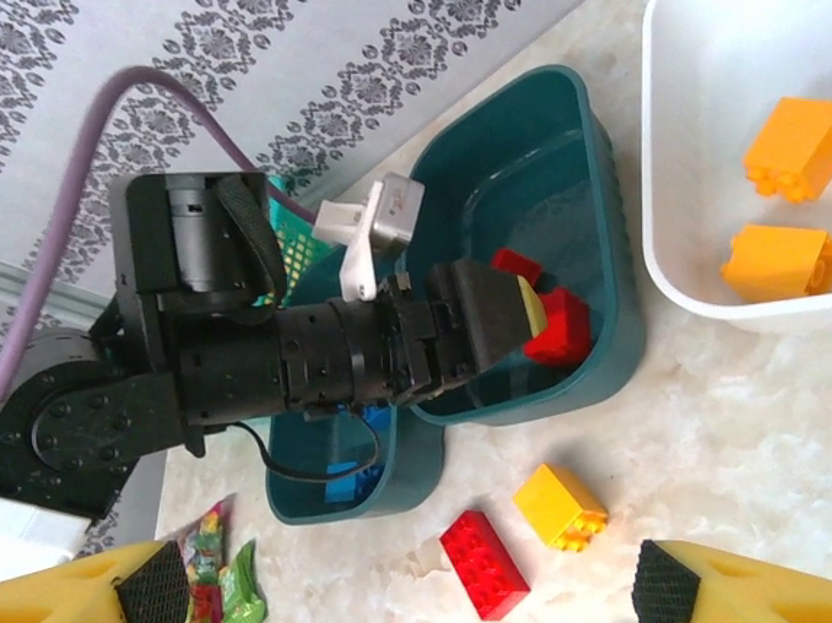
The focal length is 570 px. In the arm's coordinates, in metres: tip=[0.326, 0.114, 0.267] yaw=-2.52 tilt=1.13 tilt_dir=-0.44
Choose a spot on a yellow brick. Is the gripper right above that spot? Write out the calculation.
Yellow brick: at (558, 506)
Going straight down, the gripper lands at: (821, 608)
Error right in the image ≈ -0.108 m
Error up in the image ≈ 0.057 m
Image right, in the arm's axes = (cos(yaw), sin(yaw)) = (cos(-2.52), sin(-2.52)) = (-0.813, -0.582)
Image up, in the arm's axes = (-sin(yaw), cos(yaw)) = (0.582, -0.813)
Move = error right · image right + error up · image up = -0.108 · (-0.813, -0.582) + 0.057 · (0.582, -0.813) = (0.121, 0.017) m
New position = tip + move = (0.326, 0.114) + (0.121, 0.017) = (0.447, 0.131) m
Length of the move = √(0.121² + 0.017²) = 0.122 m
Lined up (within 0.02 m)? 0.122 ≥ 0.02, so no
